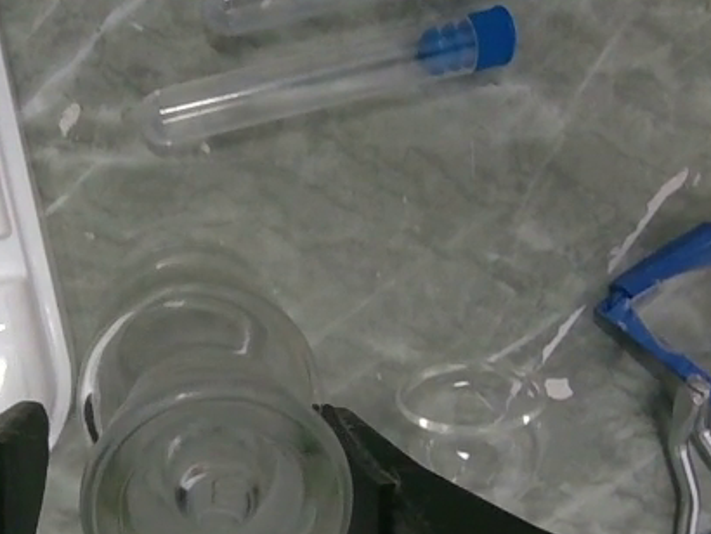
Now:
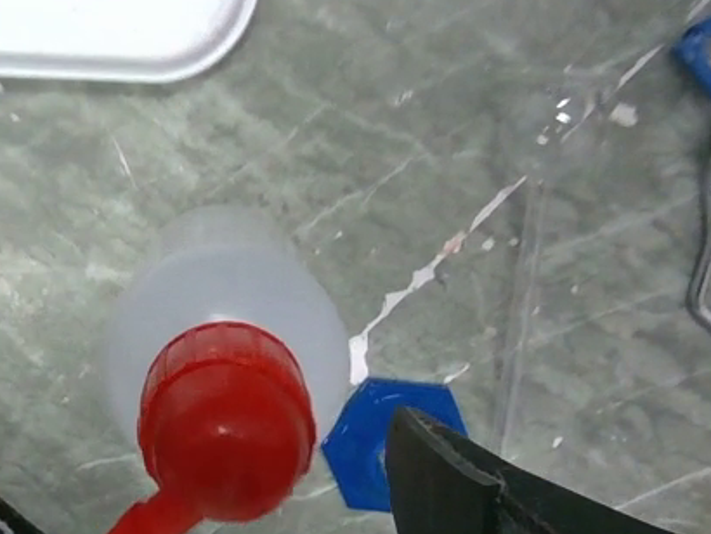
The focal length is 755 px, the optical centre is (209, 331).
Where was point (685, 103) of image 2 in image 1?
[625, 360]
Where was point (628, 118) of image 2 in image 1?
[562, 390]
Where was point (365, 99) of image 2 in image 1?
hidden
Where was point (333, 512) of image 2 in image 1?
out of view
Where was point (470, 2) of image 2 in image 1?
[341, 310]
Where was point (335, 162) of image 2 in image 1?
hidden
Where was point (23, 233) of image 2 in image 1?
out of view
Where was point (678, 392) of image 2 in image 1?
out of view
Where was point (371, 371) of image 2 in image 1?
out of view
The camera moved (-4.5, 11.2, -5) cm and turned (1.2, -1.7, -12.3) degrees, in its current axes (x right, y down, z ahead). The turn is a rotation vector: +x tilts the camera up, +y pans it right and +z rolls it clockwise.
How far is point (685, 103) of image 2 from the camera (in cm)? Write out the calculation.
Match in image 1: (625, 360)
Lens distortion: small
With the camera's turn undone = (625, 360) rotated by (-1.2, 1.7, 12.3) degrees = (638, 468)
Disparity in y = 468 - 103 = 365 px
Pixels from centre = 468 - 331 = 137 px
Depth = (focal length * move down - pixels from centre * move ahead) / disparity = (755 * 11.2 - 137 * (-5)) / 365 = (8456 - (-685)) / 365 = 9141 / 365 = 25.0 cm
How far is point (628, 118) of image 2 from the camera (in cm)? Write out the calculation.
Match in image 1: (562, 390)
Lens distortion: small
With the camera's turn undone = (562, 390) rotated by (-1.2, 1.7, 12.3) degrees = (568, 484)
Disparity in y = 484 - 118 = 366 px
Pixels from centre = 484 - 331 = 153 px
Depth = (focal length * move down - pixels from centre * move ahead) / disparity = (755 * 11.2 - 153 * (-5)) / 366 = (8456 - (-765)) / 366 = 9221 / 366 = 25.2 cm
